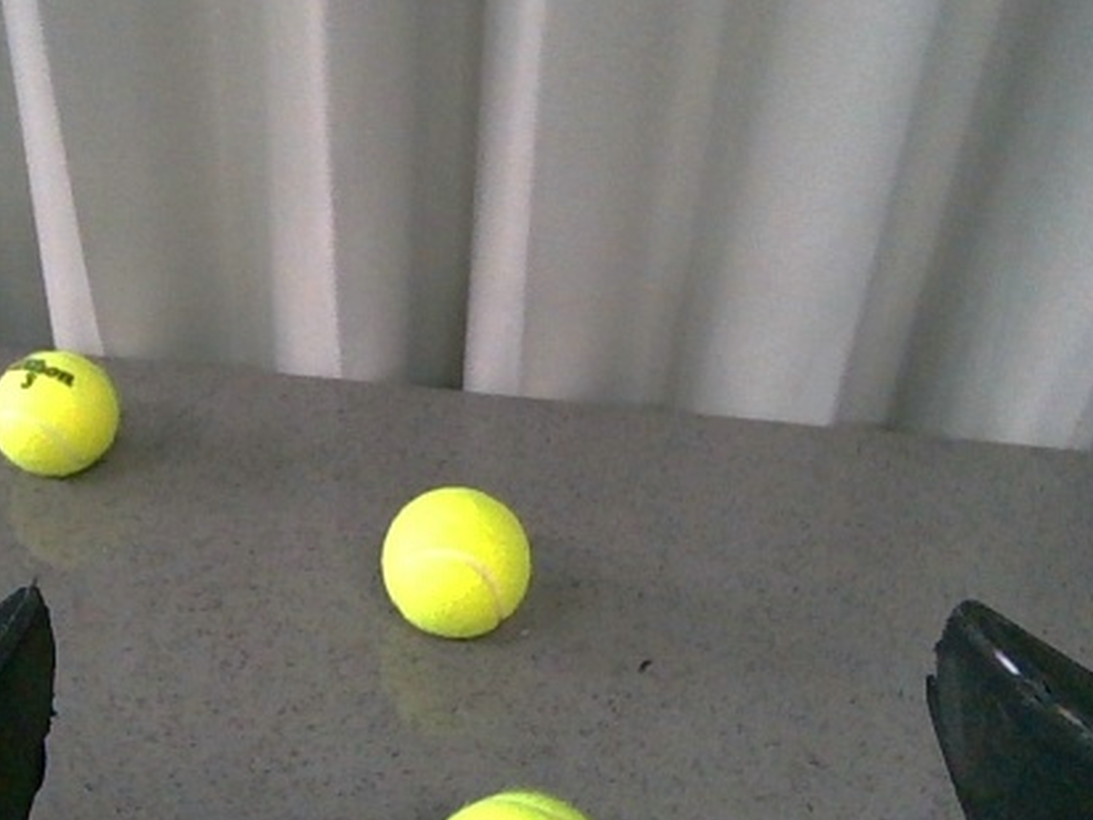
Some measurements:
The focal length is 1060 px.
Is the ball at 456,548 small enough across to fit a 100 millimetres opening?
yes
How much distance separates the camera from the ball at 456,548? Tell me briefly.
Approximately 454 millimetres.
